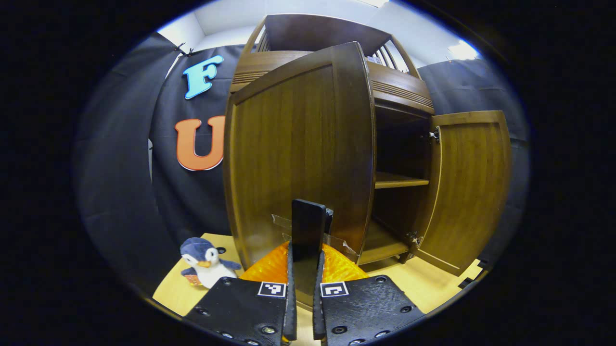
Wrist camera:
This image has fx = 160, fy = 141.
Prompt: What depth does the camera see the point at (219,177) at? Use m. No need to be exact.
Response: 0.65 metres

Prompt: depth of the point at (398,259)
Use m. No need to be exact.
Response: 0.44 metres

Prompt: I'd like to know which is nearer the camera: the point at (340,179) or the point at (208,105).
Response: the point at (340,179)

